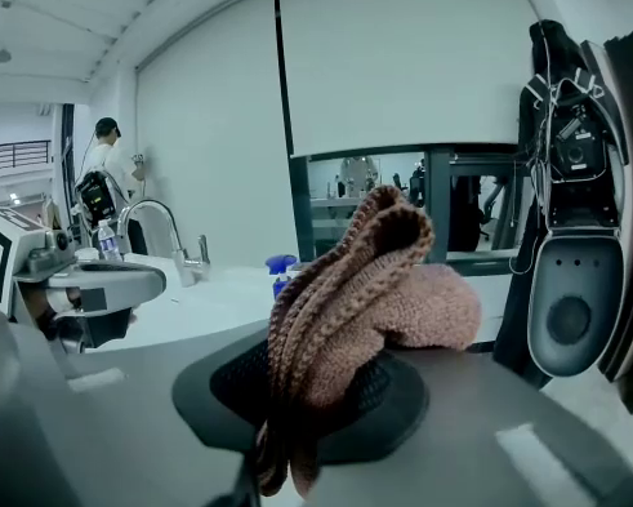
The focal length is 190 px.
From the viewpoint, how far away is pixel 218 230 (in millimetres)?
1310

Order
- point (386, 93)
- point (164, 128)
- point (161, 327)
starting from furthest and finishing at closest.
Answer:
1. point (164, 128)
2. point (386, 93)
3. point (161, 327)

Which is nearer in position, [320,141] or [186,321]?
[186,321]

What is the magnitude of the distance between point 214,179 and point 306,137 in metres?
0.711

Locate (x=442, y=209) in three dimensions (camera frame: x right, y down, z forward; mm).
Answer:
(680, -217, 920)

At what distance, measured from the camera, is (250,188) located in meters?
1.122

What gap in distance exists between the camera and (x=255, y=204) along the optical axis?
3.773ft

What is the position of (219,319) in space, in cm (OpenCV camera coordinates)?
(-19.0, 13.5, 36.1)

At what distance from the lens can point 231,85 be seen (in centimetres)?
90.5

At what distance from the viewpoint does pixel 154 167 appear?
1328 millimetres

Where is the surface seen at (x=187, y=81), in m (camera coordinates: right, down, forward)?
(-0.999, -1.275, 0.961)

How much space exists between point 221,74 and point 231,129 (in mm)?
439

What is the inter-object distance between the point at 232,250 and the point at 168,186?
0.845 meters

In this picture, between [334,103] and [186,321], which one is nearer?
[186,321]

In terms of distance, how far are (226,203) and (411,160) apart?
1.156 m

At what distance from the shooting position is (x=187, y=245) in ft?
4.863

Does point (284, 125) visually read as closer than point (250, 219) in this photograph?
Yes

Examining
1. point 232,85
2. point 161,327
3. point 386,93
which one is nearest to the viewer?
point 161,327

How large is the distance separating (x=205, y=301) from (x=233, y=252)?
984 mm

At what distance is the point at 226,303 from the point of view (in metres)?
0.402

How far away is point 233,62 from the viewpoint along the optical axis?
83.8 cm

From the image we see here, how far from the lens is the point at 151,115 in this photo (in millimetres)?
1153

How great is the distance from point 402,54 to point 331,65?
0.372 m
